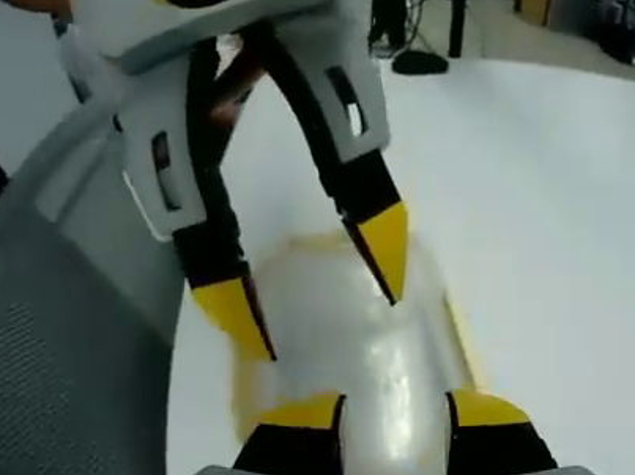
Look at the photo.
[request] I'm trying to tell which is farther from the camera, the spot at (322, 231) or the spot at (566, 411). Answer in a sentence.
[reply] The spot at (322, 231) lies farther out.
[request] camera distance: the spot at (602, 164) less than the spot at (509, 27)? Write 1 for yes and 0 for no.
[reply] 1
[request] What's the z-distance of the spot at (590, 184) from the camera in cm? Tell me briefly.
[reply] Estimated at 29 centimetres.
